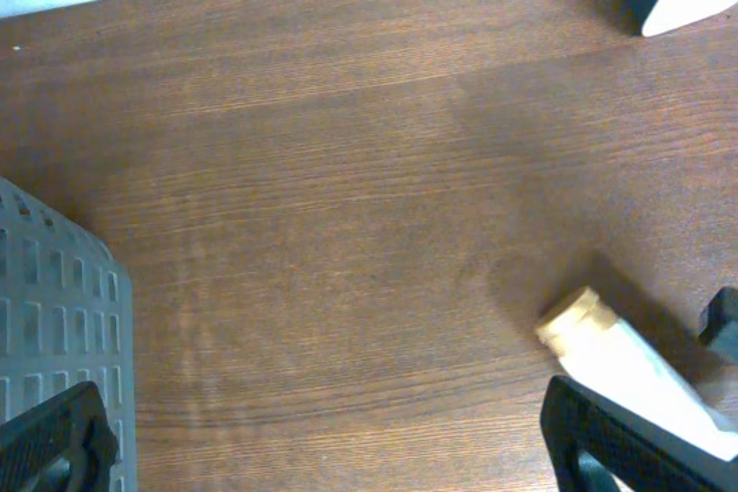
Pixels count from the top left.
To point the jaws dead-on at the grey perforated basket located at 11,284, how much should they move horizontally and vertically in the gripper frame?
Left 15.5cm, then down 4.0cm.
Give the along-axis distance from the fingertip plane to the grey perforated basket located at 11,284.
11.6cm.
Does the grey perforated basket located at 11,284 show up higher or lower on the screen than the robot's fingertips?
Higher.
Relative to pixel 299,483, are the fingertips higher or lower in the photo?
Higher.
